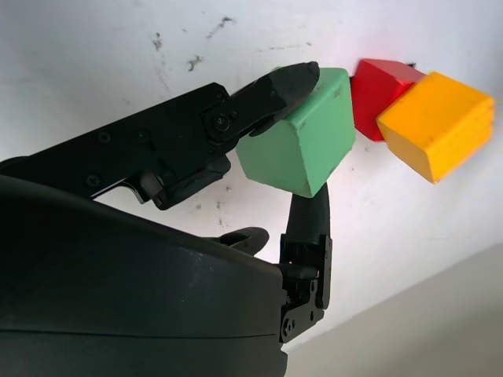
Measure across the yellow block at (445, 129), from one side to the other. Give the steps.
Real size ~ 6.1 cm
Edges: (411, 89), (469, 156)
Apparent size = sqrt((469 - 411)**2 + (156 - 89)**2) = 89 px
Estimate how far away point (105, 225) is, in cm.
5.5
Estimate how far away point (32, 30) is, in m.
0.147
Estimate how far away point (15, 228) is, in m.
0.045
